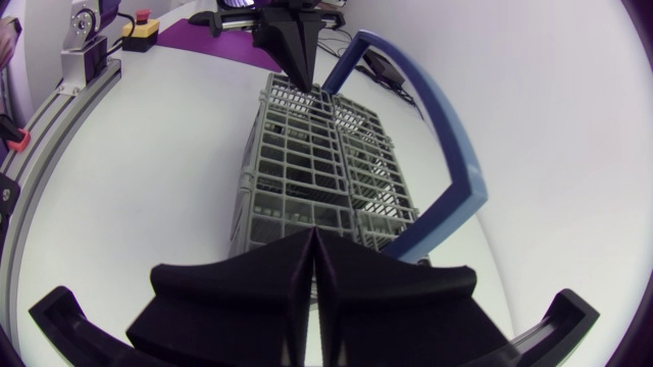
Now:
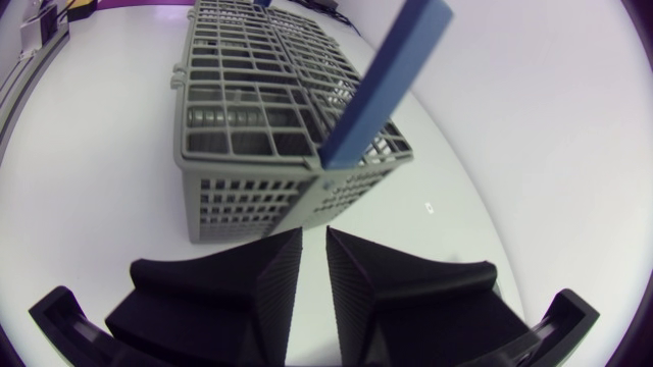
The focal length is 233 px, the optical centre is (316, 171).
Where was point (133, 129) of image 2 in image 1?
[193, 248]
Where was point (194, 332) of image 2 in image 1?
on the gripper
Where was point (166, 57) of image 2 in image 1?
[231, 146]
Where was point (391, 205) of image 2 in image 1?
hidden
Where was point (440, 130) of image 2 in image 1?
[486, 237]
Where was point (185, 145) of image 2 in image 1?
moved
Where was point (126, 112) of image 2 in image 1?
[184, 221]
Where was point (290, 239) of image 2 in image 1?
on the gripper
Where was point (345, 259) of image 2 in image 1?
on the gripper
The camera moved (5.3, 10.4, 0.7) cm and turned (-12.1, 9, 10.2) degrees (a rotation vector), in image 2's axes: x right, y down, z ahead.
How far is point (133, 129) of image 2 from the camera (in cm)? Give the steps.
Same point in image 1: (193, 248)
Lens distortion: too large to triangulate
Depth ≈ 18.8 cm
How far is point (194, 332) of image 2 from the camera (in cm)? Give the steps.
Same point in image 1: it moves with the camera, so can't triangulate
Depth ≈ 3.1 cm
